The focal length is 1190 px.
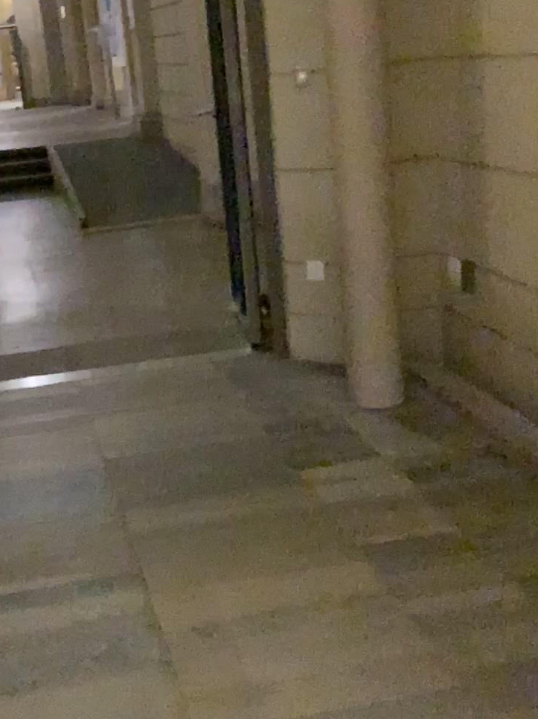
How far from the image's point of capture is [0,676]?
2.76 m

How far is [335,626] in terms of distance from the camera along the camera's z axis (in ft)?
9.50

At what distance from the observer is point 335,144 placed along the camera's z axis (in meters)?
4.57

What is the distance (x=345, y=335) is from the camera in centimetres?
486

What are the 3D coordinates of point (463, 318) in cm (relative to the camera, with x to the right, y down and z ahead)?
(77, -16, 479)

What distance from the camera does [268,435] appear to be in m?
4.28

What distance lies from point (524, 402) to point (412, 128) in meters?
1.19

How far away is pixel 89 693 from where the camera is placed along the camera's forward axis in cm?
266

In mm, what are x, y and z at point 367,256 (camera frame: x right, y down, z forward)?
(361, -374, 4370)

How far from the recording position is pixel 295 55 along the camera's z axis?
481 centimetres

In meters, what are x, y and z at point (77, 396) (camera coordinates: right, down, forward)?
(-0.78, 0.15, 4.84)

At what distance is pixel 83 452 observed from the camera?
13.8ft

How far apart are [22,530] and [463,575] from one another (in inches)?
52.7

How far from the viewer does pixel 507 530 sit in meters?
3.38
